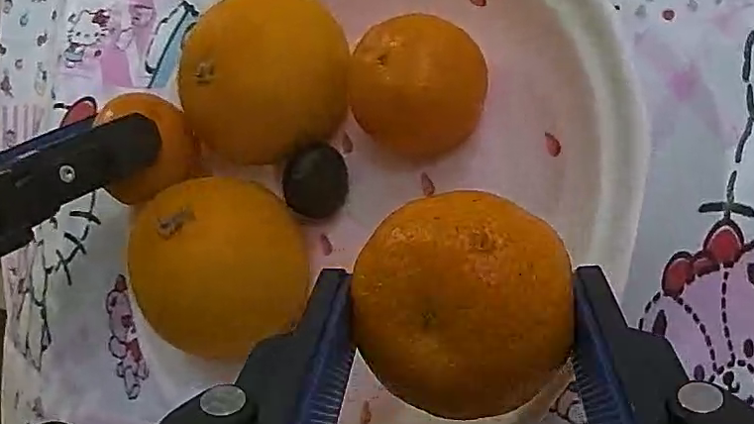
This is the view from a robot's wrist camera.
The white plate at (560,144) gets reached by a sideways scan starting at the image centre if the scan goes which way, left or right?
=> right
Could the gripper sweep through the whole left half of the photo and hit the part of the white plate at (560,144)?
=> no
